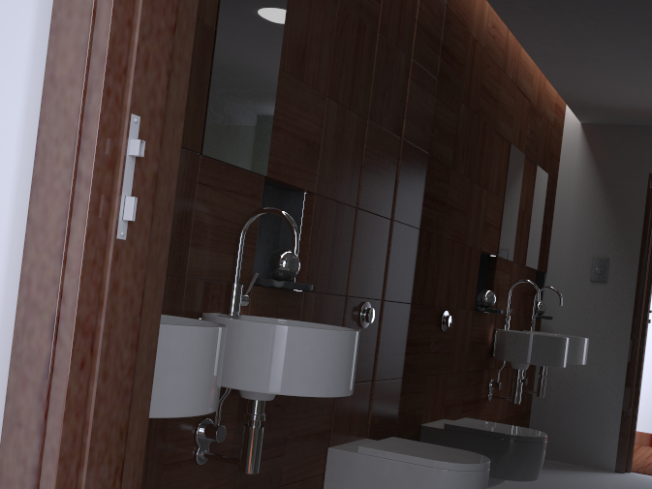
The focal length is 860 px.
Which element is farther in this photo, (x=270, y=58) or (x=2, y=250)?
(x=270, y=58)

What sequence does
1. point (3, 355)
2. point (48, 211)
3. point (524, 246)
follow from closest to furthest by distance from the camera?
point (48, 211) → point (3, 355) → point (524, 246)

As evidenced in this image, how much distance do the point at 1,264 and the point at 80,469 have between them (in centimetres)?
27

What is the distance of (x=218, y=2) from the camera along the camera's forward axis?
227cm

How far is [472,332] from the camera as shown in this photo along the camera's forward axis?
347cm

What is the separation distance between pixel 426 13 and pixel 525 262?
1.08m

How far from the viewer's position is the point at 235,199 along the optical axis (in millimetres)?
2402

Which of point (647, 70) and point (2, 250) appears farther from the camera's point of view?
point (647, 70)

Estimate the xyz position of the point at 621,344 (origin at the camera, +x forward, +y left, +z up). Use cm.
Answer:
(320, -113, -38)

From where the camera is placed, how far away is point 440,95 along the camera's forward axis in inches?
143

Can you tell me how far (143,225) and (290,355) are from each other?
3.64 feet

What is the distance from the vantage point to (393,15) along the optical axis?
322cm

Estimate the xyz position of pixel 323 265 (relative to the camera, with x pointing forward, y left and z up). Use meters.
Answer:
(2.89, 0.01, -0.07)

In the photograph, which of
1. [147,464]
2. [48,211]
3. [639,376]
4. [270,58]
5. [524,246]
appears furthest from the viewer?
[524,246]

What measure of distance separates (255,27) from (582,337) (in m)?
1.74

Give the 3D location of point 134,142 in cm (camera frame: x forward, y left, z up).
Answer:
(96, 21, 11)

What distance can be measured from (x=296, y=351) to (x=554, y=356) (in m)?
1.59

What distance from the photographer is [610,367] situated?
10.5ft

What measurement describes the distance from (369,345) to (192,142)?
1.33 meters

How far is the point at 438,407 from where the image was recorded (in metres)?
3.50

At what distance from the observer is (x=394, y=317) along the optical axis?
345cm

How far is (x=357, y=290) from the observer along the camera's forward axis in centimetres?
314

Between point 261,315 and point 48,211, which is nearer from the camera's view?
point 48,211
